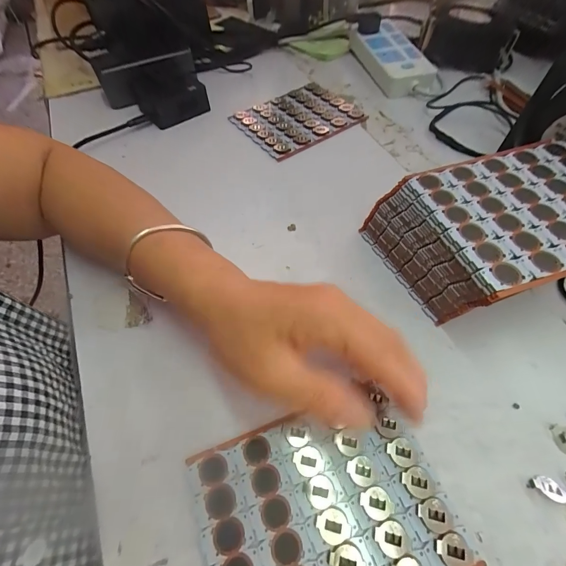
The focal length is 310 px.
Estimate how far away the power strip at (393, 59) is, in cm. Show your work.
Opposite edges: (352, 30), (411, 91)
Physical size ≈ 13.0 cm
Size in pixels = √((411 - 352)² + (91 - 30)²) = 85 px
Distance from the camera = focal length × physical size / size in pixels = 310 × 13.0 / 85 = 47.4 cm
